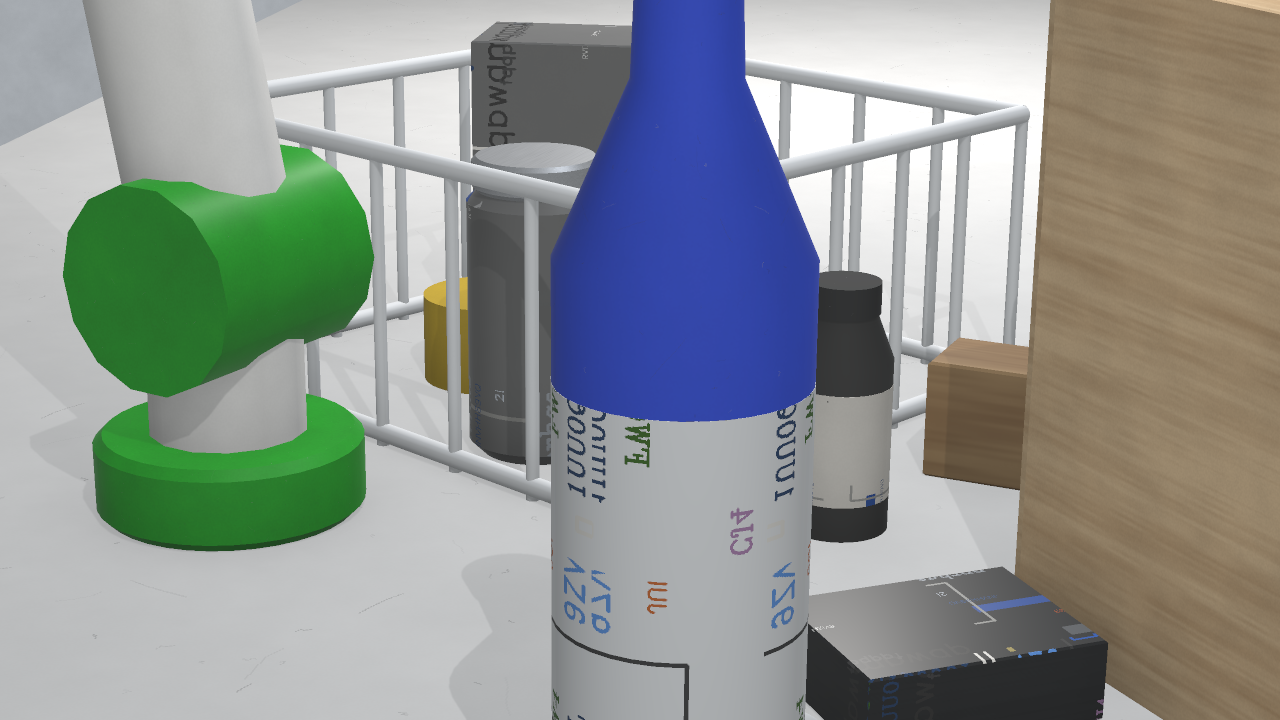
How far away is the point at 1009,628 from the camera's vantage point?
0.78 metres

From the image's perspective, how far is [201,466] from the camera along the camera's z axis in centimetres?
91.4

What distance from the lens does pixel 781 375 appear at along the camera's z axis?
0.62m

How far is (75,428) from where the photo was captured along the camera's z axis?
1063mm

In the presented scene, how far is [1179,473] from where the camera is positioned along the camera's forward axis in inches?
29.86

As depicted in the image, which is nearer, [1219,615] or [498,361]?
[1219,615]

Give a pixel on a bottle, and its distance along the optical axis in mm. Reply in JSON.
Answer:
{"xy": [851, 410], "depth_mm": 918}

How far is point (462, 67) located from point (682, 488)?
0.65m

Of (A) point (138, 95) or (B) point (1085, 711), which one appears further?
(A) point (138, 95)

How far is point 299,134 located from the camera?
1034mm

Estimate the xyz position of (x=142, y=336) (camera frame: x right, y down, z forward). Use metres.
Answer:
(-0.198, -0.009, 0.908)

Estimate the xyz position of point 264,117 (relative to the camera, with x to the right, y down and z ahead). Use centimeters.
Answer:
(-15.1, -9.8, 91.8)

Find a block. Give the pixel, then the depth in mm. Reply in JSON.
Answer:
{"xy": [976, 413], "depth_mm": 993}

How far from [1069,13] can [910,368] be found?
400mm

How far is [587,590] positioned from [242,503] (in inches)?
11.98

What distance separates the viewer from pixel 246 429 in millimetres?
929

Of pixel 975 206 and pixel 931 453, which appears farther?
pixel 975 206

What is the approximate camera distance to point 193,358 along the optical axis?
89.6 centimetres

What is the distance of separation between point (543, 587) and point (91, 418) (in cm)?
29.7
